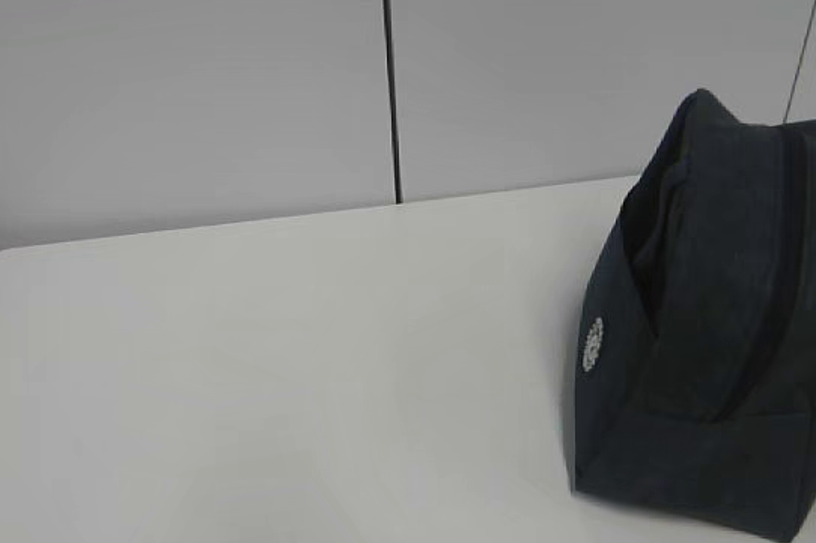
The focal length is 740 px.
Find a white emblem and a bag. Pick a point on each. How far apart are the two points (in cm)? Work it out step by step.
White emblem: pixel (593, 342), depth ≈ 44.6 cm
Bag: pixel (730, 366), depth ≈ 34.3 cm
Difference across the image ≈ 3.8 cm
Depth difference = 44.6 − 34.3 = 10.3 cm
Distance = √(difference across the image² + depth difference²) = √(3.8² + 10.3²) = 11.0 cm
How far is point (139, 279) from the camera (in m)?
0.625
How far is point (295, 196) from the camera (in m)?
0.696
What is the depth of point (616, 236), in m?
0.448
